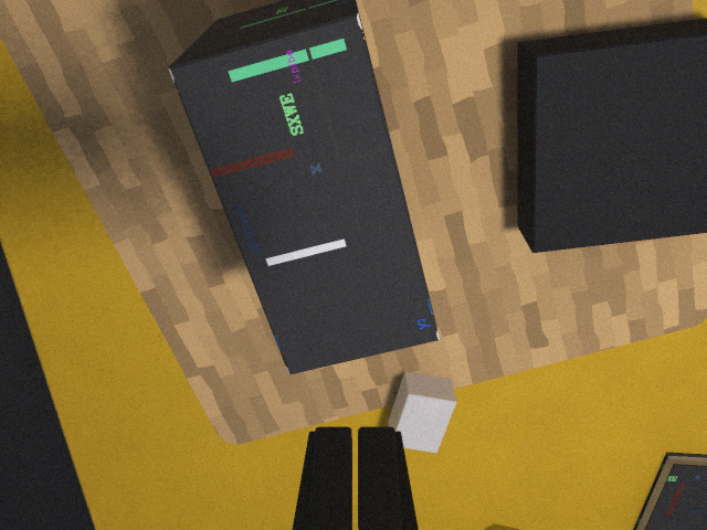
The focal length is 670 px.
distance camera to the surface at (608, 234)	304 mm
the block near (422, 411) camera range	363 mm
distance from camera to the box near (308, 179)	216 mm
depth reading for the surface at (471, 191)	325 mm
range to the surface at (80, 257)	337 mm
depth of the surface at (681, 301)	358 mm
the surface at (411, 239) distance to camera	227 mm
the box near (308, 179)–the block near (422, 411) distance	189 mm
